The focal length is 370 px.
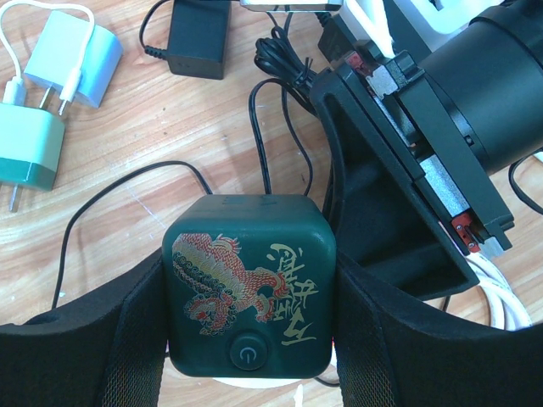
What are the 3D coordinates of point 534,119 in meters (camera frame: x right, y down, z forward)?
(0.092, -0.030, 0.131)

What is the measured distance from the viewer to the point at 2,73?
8.97 inches

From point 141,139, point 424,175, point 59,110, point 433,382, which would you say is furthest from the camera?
point 141,139

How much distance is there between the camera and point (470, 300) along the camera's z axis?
0.795 ft

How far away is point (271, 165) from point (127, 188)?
93 mm

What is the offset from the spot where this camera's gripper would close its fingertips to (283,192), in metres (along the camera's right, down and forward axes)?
(0.015, -0.027, 0.090)

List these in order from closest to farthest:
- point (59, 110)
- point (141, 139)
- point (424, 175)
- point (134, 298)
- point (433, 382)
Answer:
point (433, 382)
point (134, 298)
point (424, 175)
point (59, 110)
point (141, 139)

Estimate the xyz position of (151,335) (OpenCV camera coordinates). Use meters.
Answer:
(-0.036, 0.040, 0.108)

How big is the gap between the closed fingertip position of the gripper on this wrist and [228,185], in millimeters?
94

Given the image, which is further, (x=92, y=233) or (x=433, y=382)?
(x=92, y=233)

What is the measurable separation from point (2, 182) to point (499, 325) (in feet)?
1.040

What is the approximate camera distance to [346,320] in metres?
0.117

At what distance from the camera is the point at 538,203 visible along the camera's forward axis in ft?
0.840

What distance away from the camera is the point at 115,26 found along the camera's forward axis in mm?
240

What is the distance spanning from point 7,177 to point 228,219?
15.8 centimetres

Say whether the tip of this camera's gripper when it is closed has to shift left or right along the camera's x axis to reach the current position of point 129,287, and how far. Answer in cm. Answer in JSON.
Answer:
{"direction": "left", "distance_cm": 3.1}

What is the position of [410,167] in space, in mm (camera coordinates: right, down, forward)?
(49, -13, 131)

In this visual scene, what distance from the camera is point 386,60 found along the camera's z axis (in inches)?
4.91

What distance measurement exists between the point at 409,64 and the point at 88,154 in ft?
0.638

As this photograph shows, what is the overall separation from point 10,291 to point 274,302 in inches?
7.39

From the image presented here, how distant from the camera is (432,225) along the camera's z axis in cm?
13.8

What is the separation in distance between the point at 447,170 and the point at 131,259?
181 millimetres

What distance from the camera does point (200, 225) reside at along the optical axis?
111 millimetres

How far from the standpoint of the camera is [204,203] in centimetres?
13.5

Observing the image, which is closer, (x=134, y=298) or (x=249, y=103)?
(x=134, y=298)

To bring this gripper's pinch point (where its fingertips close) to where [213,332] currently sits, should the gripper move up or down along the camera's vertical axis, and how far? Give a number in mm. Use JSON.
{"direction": "down", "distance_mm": 22}

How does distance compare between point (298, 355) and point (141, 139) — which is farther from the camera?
point (141, 139)
